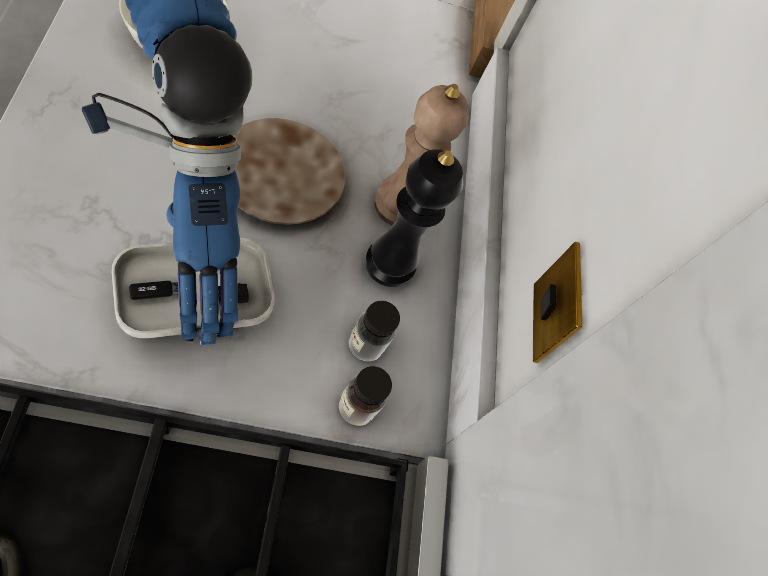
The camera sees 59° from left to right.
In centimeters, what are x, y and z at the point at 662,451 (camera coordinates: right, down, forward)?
(16.0, 9.4, 38.7)

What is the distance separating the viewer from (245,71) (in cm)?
60.7

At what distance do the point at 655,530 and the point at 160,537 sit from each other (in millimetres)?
496

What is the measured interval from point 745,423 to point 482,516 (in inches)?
13.62

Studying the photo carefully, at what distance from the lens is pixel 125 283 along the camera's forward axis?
0.744 meters

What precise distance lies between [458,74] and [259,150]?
14.47 inches

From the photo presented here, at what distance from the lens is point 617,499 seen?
0.420 meters

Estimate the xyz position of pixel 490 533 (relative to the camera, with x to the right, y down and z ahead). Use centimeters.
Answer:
(9.5, 21.9, 60.2)

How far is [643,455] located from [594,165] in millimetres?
297

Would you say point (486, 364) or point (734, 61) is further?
point (486, 364)

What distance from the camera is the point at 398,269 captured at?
32.83 inches

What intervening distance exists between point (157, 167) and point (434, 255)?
1.237 feet

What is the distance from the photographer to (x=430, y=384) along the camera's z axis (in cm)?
82.0

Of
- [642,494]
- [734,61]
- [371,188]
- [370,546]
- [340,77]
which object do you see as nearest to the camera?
[642,494]

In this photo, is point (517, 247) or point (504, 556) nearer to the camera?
point (504, 556)

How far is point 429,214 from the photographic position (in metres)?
0.744

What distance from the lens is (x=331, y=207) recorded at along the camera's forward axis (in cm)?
87.9

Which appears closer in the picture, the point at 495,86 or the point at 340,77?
the point at 495,86

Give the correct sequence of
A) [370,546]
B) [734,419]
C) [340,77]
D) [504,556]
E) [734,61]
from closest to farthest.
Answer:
[734,419] → [734,61] → [504,556] → [370,546] → [340,77]

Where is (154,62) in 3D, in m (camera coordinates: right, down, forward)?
(-0.203, -0.200, 0.597)

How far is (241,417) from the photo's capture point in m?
0.745

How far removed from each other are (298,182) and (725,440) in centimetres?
66.5

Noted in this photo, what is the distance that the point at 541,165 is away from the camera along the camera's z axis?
744mm
